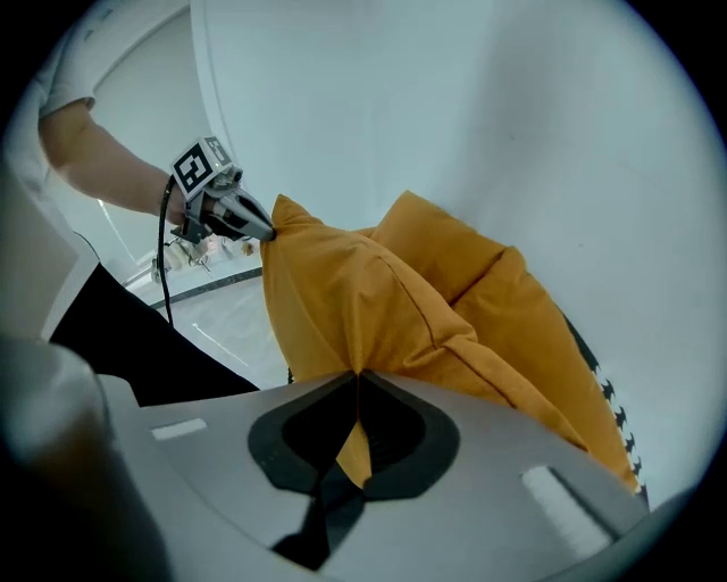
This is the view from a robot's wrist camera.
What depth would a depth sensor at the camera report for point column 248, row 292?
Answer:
around 1.35 meters
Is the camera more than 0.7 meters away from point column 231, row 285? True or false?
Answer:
true
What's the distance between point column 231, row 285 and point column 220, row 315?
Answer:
around 0.33 meters
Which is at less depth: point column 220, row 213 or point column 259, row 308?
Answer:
point column 220, row 213
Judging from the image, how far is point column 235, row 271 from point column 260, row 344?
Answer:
around 0.81 meters
